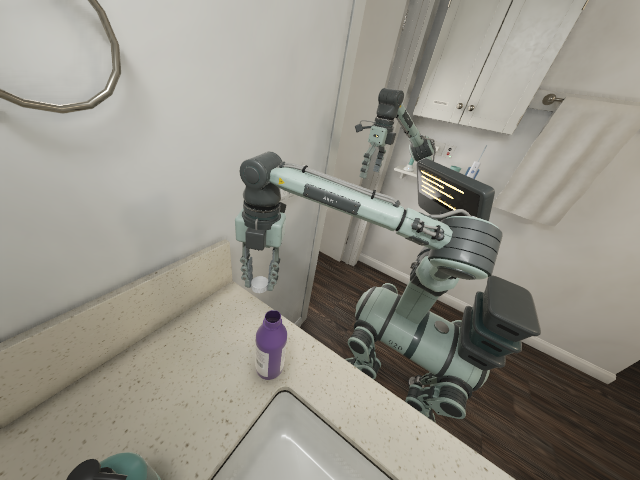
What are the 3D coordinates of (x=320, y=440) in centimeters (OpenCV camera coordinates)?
(0.1, 46.9, 53.7)

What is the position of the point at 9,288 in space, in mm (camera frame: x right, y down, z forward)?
(-475, 74, 352)

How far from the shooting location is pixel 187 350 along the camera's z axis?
557 millimetres

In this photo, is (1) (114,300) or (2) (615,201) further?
(2) (615,201)

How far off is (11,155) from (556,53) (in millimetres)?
1847

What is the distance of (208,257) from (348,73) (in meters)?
0.806

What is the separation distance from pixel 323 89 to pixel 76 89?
64.7 centimetres

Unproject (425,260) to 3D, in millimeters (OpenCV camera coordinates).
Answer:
(275, 53, 600)

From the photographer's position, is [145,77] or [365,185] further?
[365,185]

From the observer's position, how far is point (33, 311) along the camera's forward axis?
38.7cm

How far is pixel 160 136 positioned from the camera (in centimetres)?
43.6

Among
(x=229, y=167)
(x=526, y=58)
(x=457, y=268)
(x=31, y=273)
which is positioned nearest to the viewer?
(x=457, y=268)

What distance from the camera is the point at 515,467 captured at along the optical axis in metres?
1.135

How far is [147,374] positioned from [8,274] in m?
0.302

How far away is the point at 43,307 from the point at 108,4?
0.485 m

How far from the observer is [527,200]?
138.1 centimetres

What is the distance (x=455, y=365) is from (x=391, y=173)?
1399 mm

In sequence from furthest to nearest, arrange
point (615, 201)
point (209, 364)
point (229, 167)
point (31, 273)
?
1. point (615, 201)
2. point (229, 167)
3. point (209, 364)
4. point (31, 273)

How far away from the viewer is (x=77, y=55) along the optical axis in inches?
12.37

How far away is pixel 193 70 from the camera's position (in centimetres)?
43.6

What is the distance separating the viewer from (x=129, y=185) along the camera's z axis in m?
0.427

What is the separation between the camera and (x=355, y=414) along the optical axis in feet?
1.639

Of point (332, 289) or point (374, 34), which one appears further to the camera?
point (332, 289)
